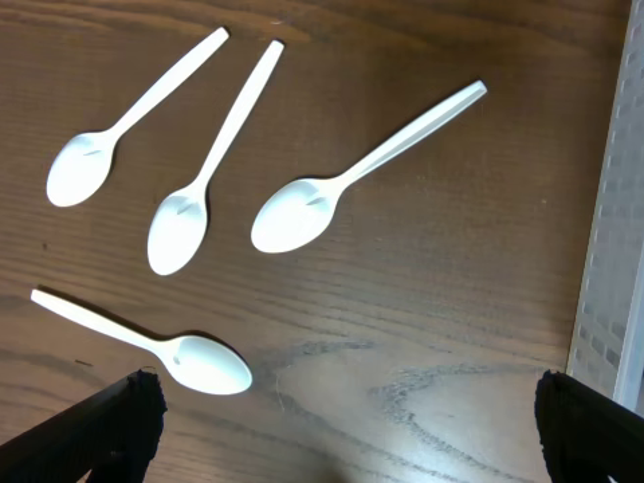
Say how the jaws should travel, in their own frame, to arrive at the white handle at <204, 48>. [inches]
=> The TCP reaches the white handle at <204, 48> after a tool-frame translation of 3.5 in left, 2.4 in up and 9.0 in forward.
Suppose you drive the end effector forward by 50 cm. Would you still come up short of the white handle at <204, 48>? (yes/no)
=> No.
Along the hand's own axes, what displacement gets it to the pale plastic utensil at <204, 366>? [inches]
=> You'd move 3.7 in left, 5.2 in down and 6.1 in forward.
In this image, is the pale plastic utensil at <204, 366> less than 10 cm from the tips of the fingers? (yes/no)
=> No.
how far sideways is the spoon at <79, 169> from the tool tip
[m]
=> 0.179 m left or so.
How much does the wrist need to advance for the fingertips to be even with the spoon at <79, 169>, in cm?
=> The spoon at <79, 169> is 21.3 cm ahead.
